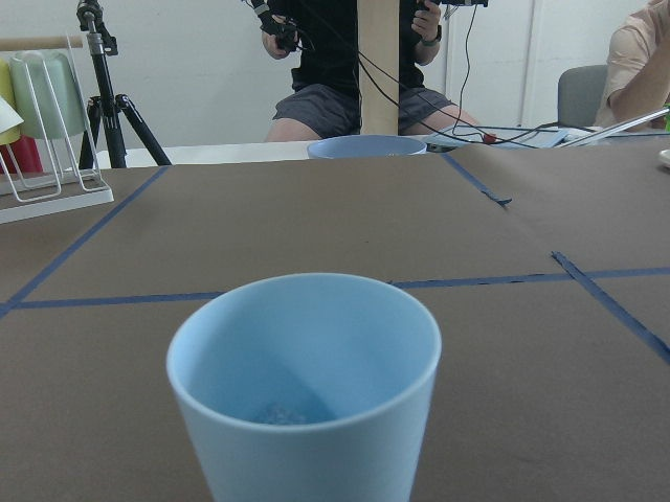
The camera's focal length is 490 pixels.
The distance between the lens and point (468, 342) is 10.8 in.
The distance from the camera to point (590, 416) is 8.6 in.
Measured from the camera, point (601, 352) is 10.3 in away.
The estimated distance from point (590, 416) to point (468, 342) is 2.9 in.
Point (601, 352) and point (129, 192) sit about 20.6 in from each other.
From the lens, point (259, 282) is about 7.0 in away.
